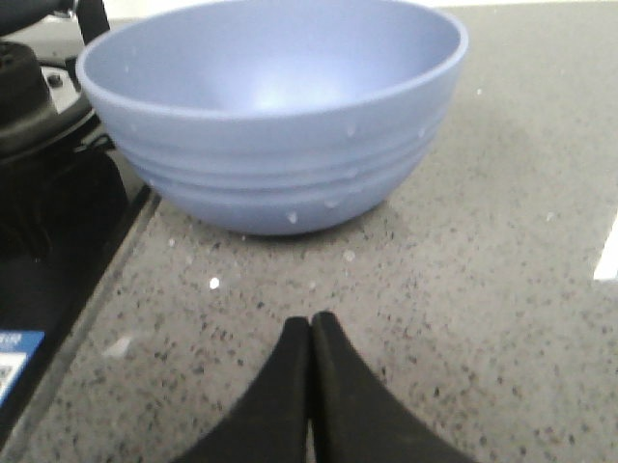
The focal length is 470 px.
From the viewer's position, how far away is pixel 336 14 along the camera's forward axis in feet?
0.78

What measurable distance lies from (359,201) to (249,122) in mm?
57

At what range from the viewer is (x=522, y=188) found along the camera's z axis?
230 millimetres

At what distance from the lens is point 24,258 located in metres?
0.20

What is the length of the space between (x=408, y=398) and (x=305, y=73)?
176 millimetres

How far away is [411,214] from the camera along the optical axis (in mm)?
217

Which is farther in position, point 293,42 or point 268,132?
point 293,42

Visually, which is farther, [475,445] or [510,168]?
[510,168]

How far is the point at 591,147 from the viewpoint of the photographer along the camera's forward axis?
10.24 inches

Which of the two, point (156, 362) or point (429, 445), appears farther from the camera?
point (156, 362)

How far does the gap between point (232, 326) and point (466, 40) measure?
0.13 m

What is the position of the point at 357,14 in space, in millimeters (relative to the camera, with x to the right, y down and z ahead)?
(22, -103, 236)

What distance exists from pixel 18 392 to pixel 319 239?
0.12 meters

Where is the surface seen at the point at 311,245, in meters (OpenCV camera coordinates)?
(-0.001, 0.010, 0.202)

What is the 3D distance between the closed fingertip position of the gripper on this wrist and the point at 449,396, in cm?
5.2

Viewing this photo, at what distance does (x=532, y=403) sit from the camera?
139 mm

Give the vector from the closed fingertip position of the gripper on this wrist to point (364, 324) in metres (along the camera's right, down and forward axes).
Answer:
(0.017, 0.004, 0.049)

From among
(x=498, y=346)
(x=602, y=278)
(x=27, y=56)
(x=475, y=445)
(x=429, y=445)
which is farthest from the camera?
(x=27, y=56)

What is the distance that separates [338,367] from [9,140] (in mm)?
259

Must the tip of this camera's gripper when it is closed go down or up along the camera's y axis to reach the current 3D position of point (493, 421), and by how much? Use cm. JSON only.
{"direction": "down", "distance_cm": 2.5}

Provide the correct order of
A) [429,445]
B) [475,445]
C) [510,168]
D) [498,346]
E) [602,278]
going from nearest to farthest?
[429,445] < [475,445] < [498,346] < [602,278] < [510,168]

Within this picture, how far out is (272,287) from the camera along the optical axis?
0.18m

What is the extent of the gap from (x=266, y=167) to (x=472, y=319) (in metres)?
0.09

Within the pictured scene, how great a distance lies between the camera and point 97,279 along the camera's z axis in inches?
7.39

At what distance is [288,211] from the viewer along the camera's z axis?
165 millimetres

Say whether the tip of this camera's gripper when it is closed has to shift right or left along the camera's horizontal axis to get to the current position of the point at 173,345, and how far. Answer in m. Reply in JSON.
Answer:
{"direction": "left", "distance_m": 0.048}

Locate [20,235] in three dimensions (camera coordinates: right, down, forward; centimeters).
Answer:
(-12.7, 0.6, 20.8)
